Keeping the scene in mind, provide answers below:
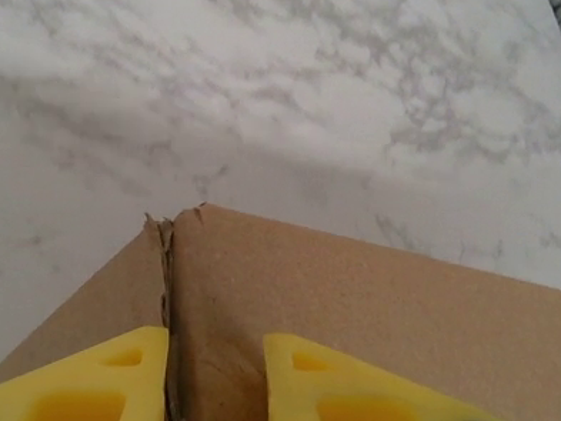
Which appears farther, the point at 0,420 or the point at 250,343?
the point at 250,343

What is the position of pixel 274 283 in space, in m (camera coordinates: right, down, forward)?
(-0.001, 0.015, 0.119)

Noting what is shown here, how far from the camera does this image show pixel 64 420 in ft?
0.232

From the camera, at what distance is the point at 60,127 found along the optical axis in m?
0.286

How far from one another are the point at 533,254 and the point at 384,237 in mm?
186

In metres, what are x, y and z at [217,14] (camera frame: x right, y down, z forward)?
(-0.044, -0.137, 0.385)

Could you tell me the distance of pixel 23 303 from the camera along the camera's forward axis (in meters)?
0.248

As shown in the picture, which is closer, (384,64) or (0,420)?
(0,420)

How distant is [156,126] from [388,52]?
0.840ft

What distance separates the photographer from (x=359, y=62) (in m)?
0.465

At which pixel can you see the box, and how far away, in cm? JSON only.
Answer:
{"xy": [403, 304], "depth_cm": 14.6}

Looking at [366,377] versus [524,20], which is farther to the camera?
[524,20]

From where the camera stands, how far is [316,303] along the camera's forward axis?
0.124 meters

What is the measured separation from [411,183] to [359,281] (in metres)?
0.327

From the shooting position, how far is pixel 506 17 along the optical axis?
26.16 inches

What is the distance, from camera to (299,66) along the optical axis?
41.9 centimetres

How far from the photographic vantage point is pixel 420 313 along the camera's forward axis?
0.487 ft

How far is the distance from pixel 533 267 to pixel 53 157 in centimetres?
42.0
